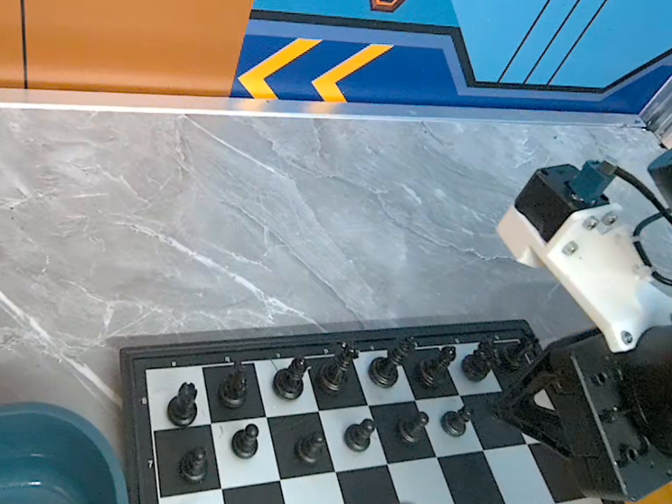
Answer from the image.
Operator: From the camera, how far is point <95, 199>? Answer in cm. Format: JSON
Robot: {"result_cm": 44.2}
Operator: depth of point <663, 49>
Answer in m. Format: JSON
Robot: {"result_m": 0.776}
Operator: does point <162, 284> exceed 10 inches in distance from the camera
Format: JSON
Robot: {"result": true}
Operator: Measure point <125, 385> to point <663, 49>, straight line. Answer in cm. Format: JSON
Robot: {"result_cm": 73.7}
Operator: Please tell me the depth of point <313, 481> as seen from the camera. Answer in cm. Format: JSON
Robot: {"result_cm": 36.2}
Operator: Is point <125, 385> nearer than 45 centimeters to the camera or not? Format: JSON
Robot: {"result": true}
